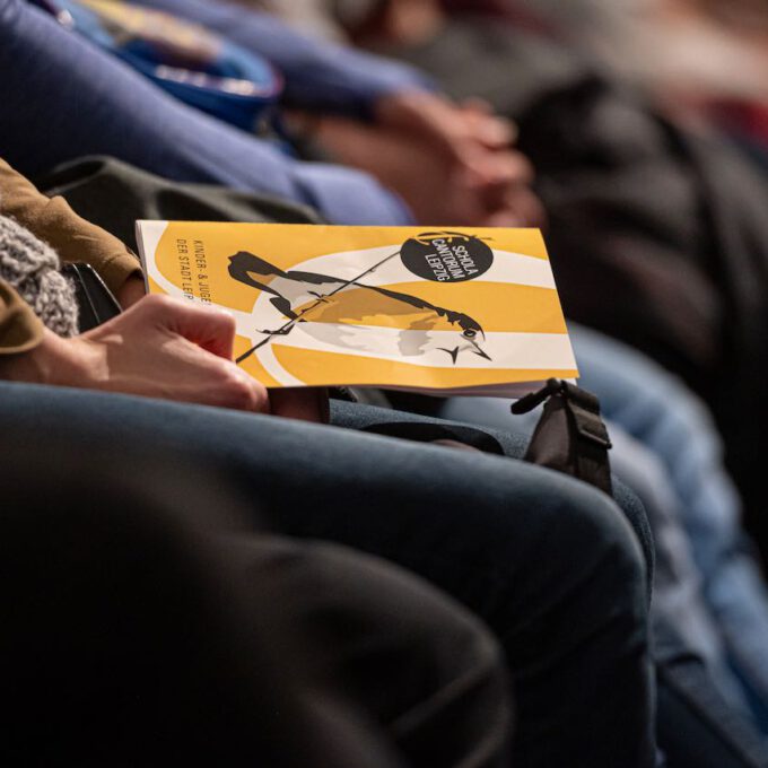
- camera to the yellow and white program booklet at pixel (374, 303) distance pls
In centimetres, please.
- 86.1 cm.
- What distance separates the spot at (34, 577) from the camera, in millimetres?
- 679 mm.
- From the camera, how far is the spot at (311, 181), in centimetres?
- 117.3 cm.
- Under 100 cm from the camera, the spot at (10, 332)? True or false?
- True.
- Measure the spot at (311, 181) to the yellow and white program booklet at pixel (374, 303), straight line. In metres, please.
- 0.329 m.
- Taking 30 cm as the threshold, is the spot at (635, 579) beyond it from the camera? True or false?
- True.
